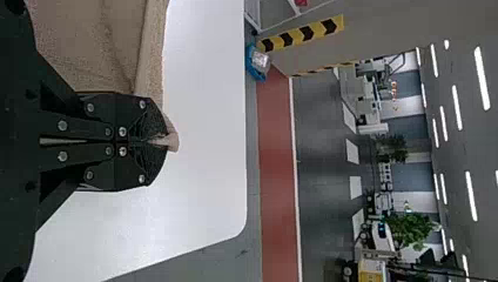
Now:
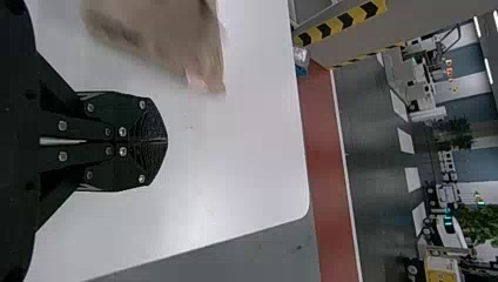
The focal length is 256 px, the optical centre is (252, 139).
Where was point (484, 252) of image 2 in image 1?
[407, 254]
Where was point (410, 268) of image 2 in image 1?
[346, 270]
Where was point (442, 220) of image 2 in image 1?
[376, 225]
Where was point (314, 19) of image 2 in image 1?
[277, 27]
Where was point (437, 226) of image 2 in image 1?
[372, 231]
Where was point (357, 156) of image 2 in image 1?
[308, 163]
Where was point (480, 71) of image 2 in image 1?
[418, 94]
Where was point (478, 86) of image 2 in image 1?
[415, 107]
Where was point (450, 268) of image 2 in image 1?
[379, 269]
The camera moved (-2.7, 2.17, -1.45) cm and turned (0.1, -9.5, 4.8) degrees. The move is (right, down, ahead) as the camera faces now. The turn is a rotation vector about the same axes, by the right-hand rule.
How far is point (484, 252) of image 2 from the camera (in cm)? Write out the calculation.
In image 1: (407, 254)
Lens distortion: small
With the camera's turn undone = (407, 254) rotated by (-0.1, 9.5, -4.8) degrees = (483, 253)
Parallax in x = 483 - 484 = -1 px, too small to triangulate
Depth by eye ≈ 646.8 cm
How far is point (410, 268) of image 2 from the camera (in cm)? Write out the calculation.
In image 1: (346, 270)
Lens distortion: small
With the camera's turn undone = (346, 270) rotated by (-0.1, 9.5, -4.8) degrees = (410, 271)
Parallax in y = 271 - 268 = 3 px, too small to triangulate
Depth by eye ≈ 417.3 cm
